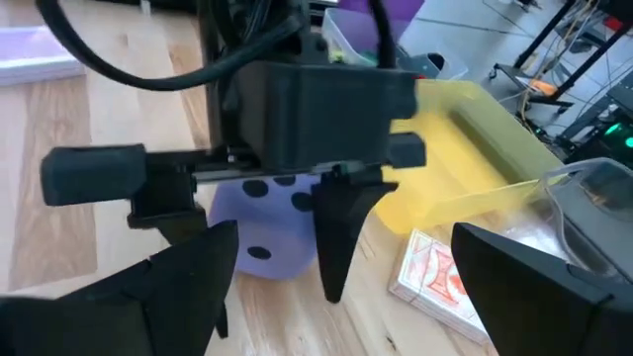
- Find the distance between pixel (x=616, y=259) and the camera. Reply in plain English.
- It's 38.5 centimetres away.
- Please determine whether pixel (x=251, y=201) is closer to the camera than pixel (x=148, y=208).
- no
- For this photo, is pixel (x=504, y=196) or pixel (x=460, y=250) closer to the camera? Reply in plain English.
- Pixel (x=460, y=250) is nearer.
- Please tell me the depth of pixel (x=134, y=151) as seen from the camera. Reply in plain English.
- Roughly 12.2 centimetres.
